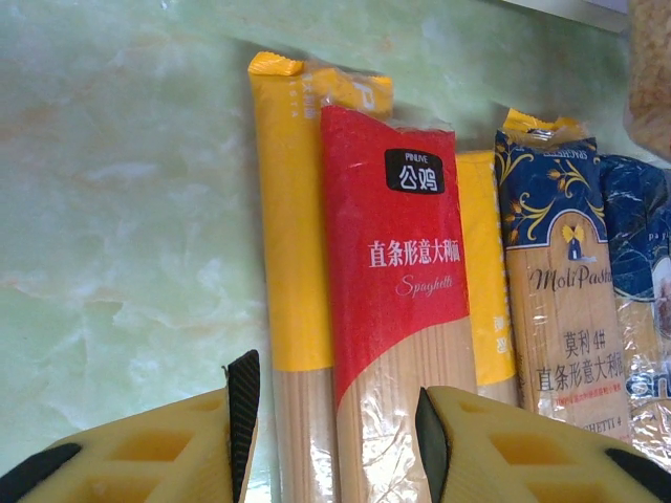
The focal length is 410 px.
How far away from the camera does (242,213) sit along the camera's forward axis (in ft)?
0.696

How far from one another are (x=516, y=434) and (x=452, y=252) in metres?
0.145

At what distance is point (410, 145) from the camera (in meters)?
0.197

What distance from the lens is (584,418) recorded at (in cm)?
23.7

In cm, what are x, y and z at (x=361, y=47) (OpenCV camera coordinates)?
(1.6, -12.5, 25.1)

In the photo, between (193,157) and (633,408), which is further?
(633,408)

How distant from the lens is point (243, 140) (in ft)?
0.707

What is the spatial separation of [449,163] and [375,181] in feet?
0.174

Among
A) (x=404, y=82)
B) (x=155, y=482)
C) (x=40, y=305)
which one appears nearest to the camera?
(x=155, y=482)

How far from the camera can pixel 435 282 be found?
0.655ft

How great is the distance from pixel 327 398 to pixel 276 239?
79 mm

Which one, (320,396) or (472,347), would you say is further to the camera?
(472,347)

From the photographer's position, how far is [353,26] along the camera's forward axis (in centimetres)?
25.0

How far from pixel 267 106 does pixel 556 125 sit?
0.207 metres

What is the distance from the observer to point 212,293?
202mm

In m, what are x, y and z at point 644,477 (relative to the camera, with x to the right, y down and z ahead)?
(0.042, 0.031, 0.056)

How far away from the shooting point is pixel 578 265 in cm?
24.5
